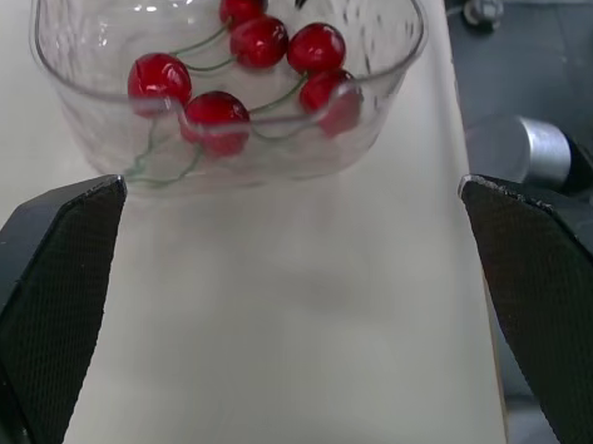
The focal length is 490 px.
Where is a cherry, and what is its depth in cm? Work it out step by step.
Position in the image: (211, 109)
Endpoints: (215, 92), (215, 156)
Span in pixels = 156 - 92 = 64 px
True span ~ 3.1 cm
Depth = focal length * true span / span in pixels = 490 * 3.1 / 64 = 23.7 cm
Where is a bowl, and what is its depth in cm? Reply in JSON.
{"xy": [102, 15], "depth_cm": 28.8}
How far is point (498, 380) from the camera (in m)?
0.194
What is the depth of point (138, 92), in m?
0.244
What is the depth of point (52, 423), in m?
0.067
